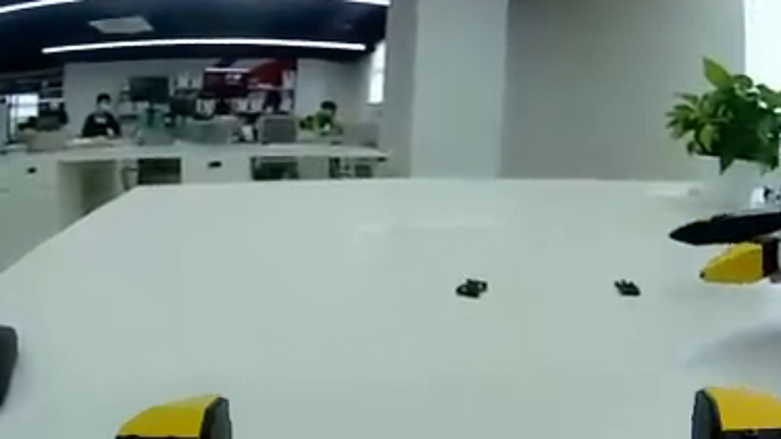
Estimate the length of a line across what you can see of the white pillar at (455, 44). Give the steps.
Real size ≈ 88.9 cm
Edge pixels: (386, 41), (507, 47)
Apparent size = √((507 - 386)² + (47 - 41)²) = 121 px
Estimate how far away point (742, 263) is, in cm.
26.7
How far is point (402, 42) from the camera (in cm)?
300.6
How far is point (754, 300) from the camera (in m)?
0.347
